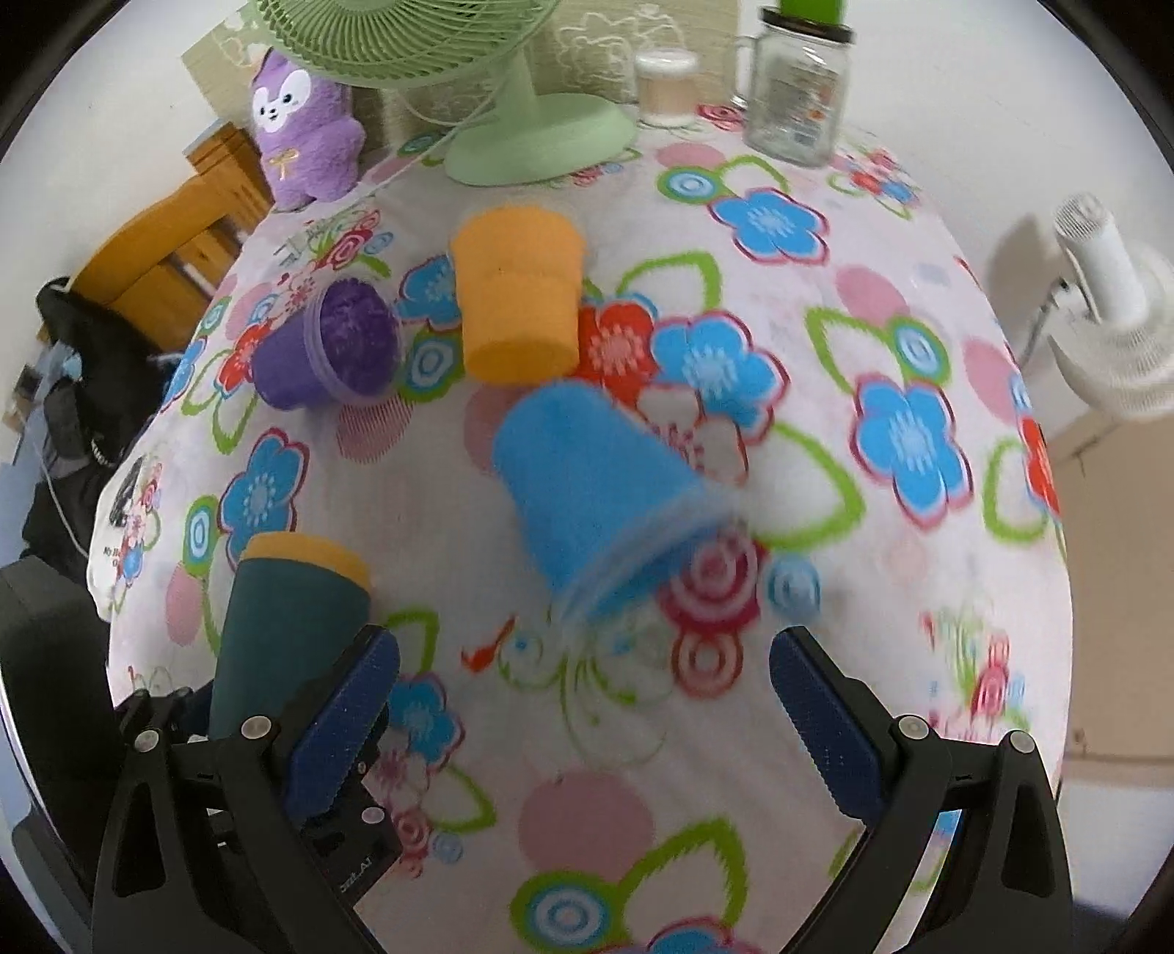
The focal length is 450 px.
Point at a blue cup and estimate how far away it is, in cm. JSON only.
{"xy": [588, 497], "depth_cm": 13.2}
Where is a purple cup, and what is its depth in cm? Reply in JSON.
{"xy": [323, 353], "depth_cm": 17.7}
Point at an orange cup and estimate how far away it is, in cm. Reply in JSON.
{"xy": [517, 300], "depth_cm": 17.9}
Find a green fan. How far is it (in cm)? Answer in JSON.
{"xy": [541, 133], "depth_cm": 28.6}
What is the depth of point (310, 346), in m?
0.174
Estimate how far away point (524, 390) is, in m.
0.223
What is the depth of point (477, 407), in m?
0.224
